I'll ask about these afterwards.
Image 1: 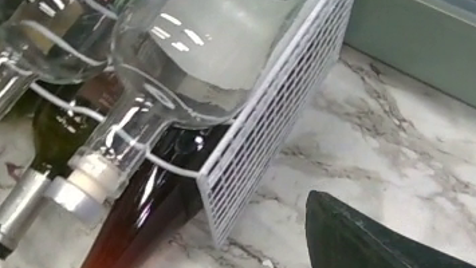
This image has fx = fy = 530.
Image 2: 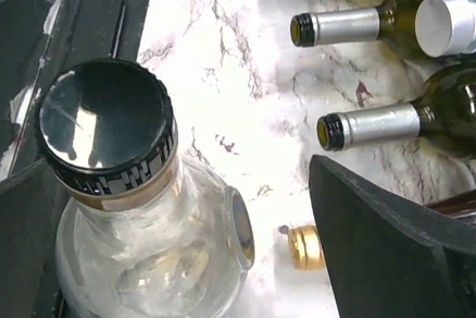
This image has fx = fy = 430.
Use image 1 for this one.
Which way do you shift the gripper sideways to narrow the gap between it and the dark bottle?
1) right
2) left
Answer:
2
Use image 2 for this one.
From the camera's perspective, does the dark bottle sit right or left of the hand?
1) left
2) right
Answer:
2
